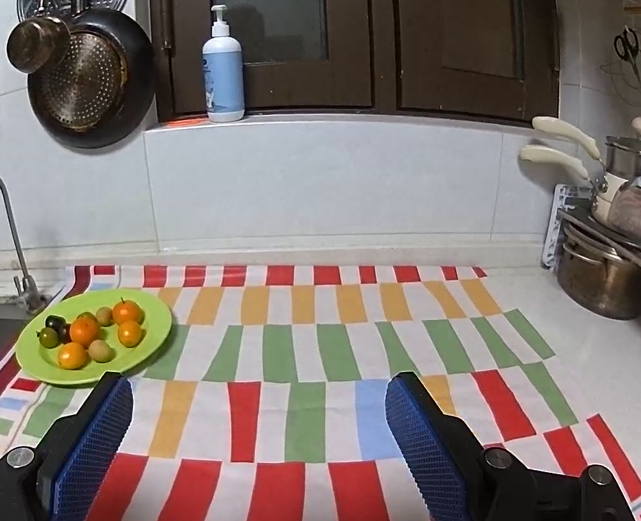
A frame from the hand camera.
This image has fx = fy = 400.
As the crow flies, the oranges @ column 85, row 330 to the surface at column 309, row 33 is 571 mm.
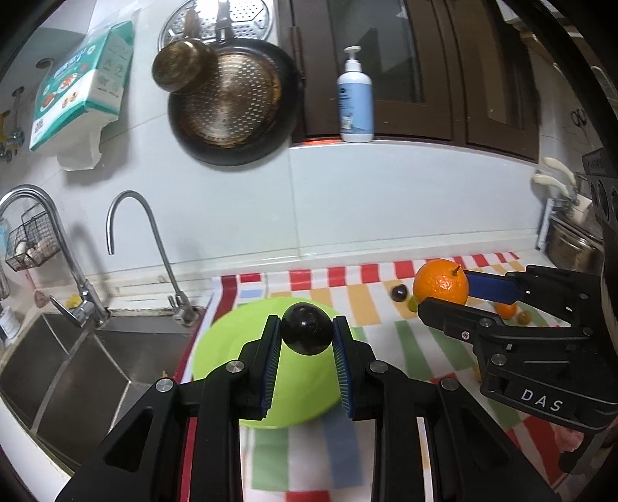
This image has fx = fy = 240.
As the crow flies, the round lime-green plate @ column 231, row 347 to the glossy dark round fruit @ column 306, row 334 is 246 mm.
